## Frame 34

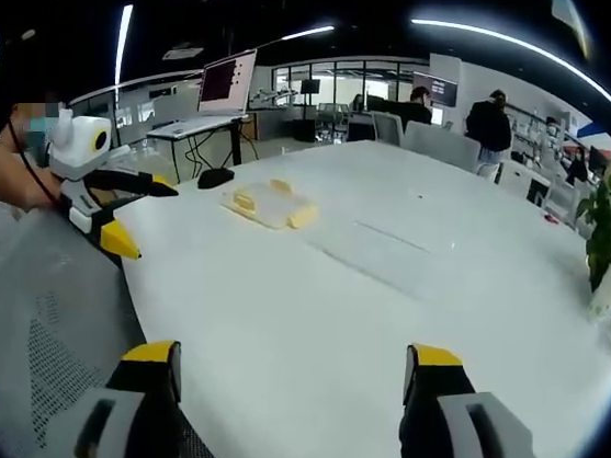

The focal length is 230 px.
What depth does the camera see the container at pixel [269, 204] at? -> about 45.1 cm
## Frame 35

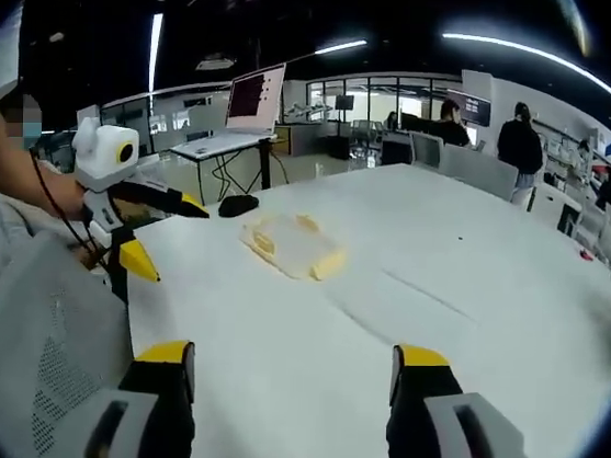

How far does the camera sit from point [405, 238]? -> about 43.3 cm
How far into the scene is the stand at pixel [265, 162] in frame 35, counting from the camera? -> about 87.9 cm
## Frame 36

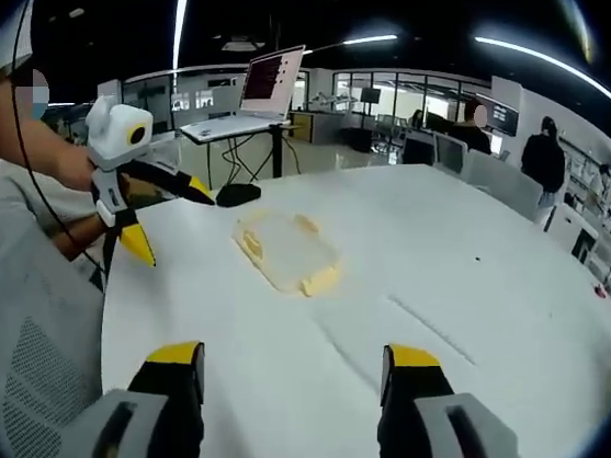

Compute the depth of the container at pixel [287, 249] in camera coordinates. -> about 35.6 cm
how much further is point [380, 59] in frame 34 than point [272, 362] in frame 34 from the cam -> about 399.9 cm
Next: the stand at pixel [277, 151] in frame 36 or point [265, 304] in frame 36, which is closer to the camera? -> point [265, 304] in frame 36
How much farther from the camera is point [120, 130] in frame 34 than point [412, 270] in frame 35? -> 343.2 cm
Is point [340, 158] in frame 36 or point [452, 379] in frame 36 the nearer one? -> point [452, 379] in frame 36
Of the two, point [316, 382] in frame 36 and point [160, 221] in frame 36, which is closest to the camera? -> point [316, 382] in frame 36
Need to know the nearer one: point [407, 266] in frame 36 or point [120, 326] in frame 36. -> point [120, 326] in frame 36
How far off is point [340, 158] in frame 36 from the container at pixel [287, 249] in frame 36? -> about 392.7 cm
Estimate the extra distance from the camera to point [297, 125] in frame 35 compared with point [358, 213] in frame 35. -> about 410.3 cm
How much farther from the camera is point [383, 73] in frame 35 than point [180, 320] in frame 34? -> 422.4 cm
